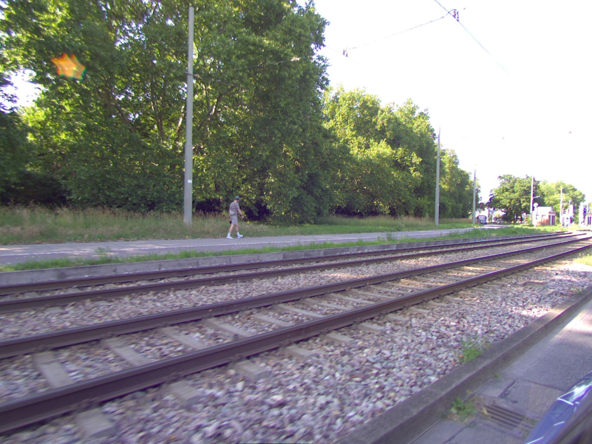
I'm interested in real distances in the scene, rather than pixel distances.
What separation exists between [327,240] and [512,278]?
8453 millimetres

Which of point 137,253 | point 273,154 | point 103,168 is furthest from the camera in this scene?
point 273,154

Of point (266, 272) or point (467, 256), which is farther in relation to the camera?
point (467, 256)

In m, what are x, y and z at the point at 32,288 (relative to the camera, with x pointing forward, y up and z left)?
(5.94, -1.08, 4.44)

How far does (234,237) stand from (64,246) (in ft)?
21.9

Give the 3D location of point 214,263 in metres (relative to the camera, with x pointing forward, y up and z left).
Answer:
(9.41, -1.04, 2.13)

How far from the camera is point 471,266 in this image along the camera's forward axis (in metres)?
11.1

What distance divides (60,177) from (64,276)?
2536 centimetres

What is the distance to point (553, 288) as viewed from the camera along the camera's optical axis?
7.96 metres

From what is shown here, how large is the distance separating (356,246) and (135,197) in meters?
13.5

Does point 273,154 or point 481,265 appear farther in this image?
point 273,154

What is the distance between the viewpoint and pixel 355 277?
8.29 meters

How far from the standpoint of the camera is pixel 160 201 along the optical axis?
21274mm

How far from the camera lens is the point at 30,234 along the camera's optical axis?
11147 mm

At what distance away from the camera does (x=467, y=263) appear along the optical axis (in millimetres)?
11746

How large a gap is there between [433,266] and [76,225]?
1198 cm

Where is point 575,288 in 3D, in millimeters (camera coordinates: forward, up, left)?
(8040, -1327, -5822)

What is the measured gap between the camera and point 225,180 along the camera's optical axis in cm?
2290

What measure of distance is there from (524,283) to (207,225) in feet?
38.1

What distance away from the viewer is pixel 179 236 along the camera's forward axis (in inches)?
558

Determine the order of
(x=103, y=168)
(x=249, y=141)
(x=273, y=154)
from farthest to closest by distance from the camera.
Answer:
(x=273, y=154)
(x=249, y=141)
(x=103, y=168)

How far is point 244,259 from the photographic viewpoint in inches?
398

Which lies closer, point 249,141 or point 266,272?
point 266,272
